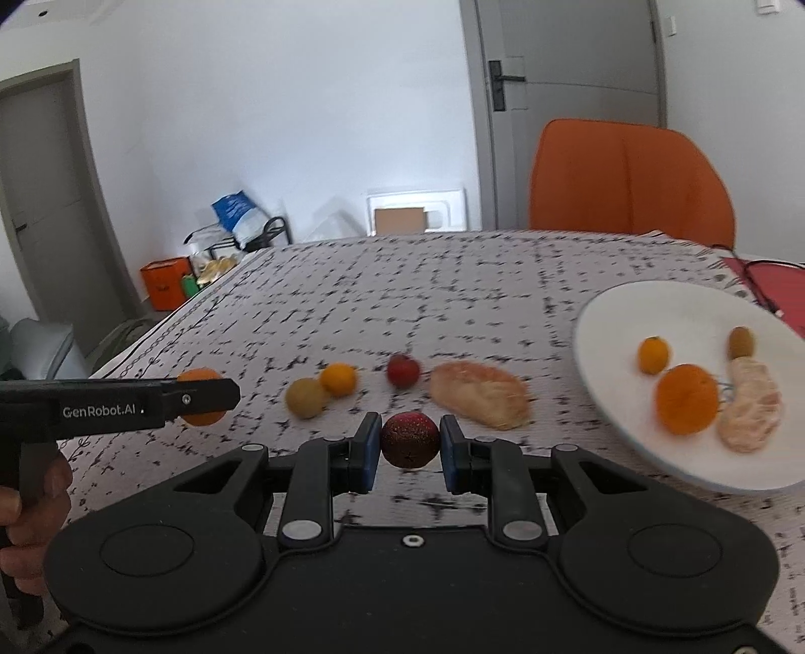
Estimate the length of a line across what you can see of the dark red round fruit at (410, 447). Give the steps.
Real span ≈ 1.9 cm
Edges: (410, 412), (410, 469)
Span in the image = 469 - 412 = 57 px
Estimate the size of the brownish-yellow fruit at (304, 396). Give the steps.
Real span ≈ 2.7 cm
Edges: (294, 381), (317, 415)
Span in the image = √((317 - 294)² + (415 - 381)²) = 41 px
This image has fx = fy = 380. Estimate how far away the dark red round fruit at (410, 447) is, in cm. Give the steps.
Distance = focal length × real span / span in the image = 380 × 1.9 / 57 = 12.7 cm
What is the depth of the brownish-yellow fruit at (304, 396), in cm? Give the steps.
Distance = focal length × real span / span in the image = 380 × 2.7 / 41 = 25.0 cm
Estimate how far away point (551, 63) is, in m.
1.217
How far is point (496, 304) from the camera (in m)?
0.327
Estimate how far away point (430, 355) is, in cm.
28.2
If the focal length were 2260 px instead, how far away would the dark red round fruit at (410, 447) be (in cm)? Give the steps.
Distance = focal length × real span / span in the image = 2260 × 1.9 / 57 = 75.3 cm
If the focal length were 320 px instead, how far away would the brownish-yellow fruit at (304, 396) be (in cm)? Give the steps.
Distance = focal length × real span / span in the image = 320 × 2.7 / 41 = 21.1 cm
